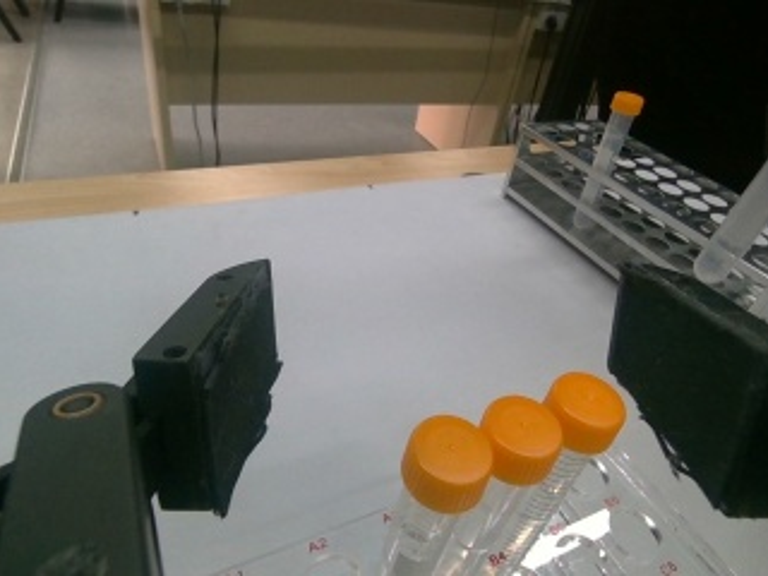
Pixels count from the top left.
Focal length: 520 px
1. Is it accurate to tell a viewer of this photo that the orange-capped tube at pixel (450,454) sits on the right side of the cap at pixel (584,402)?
No
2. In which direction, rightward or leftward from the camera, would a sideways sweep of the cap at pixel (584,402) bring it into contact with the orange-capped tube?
Leftward
